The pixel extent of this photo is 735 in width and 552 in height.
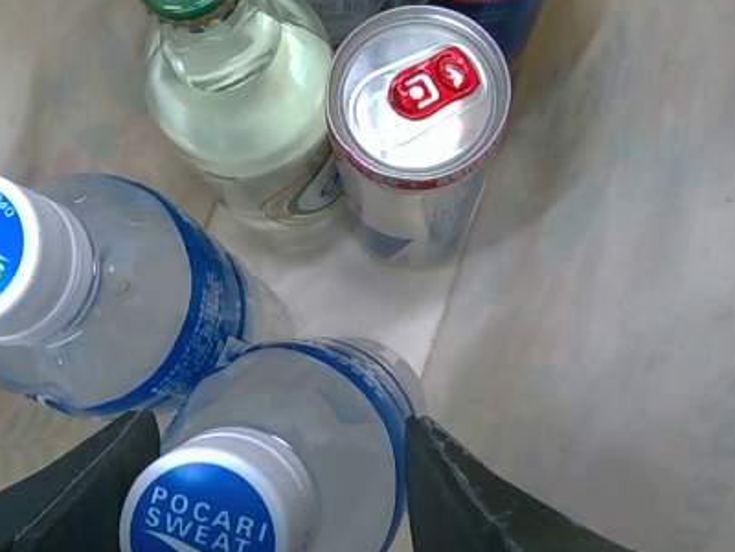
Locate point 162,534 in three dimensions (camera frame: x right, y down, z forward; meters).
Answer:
(-0.029, 0.036, 0.098)

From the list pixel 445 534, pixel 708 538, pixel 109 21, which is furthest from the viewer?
pixel 109 21

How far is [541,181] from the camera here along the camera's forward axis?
284mm

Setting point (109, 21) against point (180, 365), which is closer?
point (180, 365)

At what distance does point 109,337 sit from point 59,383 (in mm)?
17

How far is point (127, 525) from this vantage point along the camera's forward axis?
0.324 ft

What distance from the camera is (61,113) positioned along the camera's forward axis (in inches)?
8.75

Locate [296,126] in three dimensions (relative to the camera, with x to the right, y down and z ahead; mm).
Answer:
(-22, -46, 223)

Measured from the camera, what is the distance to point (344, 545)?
0.135 meters

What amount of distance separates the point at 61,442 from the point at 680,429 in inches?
7.63

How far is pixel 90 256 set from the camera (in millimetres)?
142

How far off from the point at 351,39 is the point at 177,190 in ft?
0.389

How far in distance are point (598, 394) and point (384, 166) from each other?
0.086 metres

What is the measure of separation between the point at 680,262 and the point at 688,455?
1.93 inches

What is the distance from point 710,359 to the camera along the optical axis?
163 mm

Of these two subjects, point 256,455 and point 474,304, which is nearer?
point 256,455

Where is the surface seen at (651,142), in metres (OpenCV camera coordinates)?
(0.079, -0.037, 0.206)

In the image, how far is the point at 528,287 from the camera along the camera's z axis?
0.882ft

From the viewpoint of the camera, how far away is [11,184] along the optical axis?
0.126m

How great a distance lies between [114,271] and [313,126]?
0.095 metres

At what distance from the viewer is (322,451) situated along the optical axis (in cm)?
13.4

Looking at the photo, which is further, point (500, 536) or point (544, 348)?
point (544, 348)

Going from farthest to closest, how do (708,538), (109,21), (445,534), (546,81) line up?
(546,81) → (109,21) → (708,538) → (445,534)
